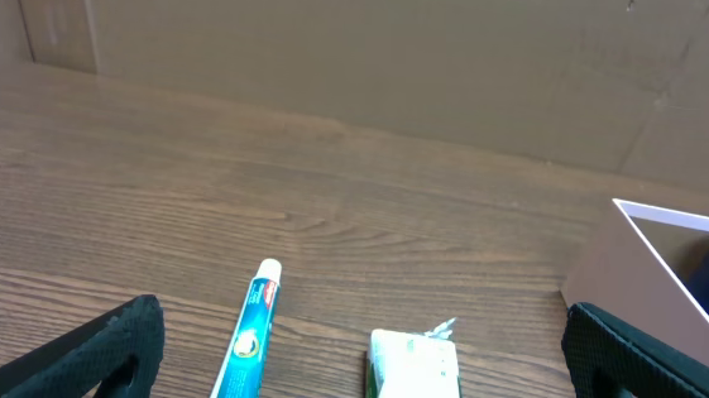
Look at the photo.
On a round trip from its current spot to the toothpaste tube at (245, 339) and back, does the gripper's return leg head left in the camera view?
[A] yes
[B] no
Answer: [B]
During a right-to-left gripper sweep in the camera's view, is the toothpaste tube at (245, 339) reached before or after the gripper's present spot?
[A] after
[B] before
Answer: [A]
